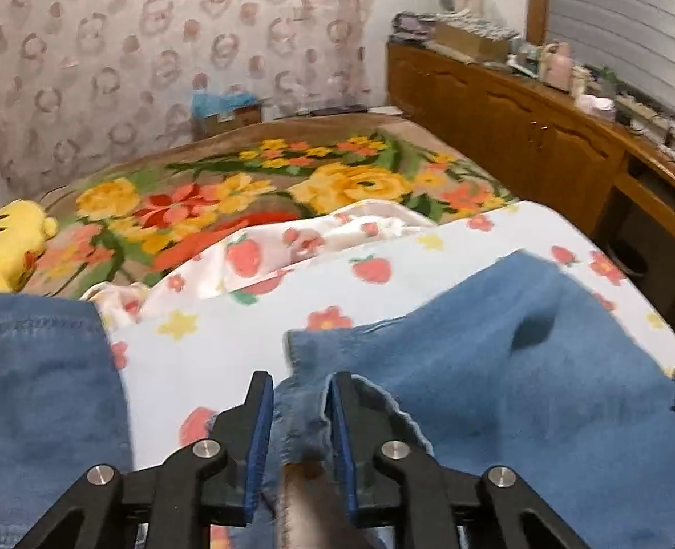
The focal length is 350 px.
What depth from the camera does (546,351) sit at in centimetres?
17.2

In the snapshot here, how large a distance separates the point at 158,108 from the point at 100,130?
0.322m

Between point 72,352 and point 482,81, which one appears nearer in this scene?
point 72,352

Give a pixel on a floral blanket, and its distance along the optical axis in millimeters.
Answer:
(256, 186), 874 millimeters

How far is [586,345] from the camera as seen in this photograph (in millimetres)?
175

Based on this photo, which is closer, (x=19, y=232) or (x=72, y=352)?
(x=72, y=352)

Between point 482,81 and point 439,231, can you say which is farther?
point 482,81

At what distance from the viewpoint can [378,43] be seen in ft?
5.592

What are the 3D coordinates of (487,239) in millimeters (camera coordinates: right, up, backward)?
(148, 36, -325)

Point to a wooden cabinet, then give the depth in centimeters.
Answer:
(545,130), 111.4 centimeters

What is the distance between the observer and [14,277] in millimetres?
511

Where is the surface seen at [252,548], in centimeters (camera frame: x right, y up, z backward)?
(-3.7, -12.7, -12.4)

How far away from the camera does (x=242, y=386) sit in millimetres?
210

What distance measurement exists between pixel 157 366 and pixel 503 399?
21.2cm

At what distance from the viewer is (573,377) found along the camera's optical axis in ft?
0.522

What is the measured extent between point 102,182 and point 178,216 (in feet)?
1.364

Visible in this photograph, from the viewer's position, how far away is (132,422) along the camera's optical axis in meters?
0.178

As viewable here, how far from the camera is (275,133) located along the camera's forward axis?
3.758 feet

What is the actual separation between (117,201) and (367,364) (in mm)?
939
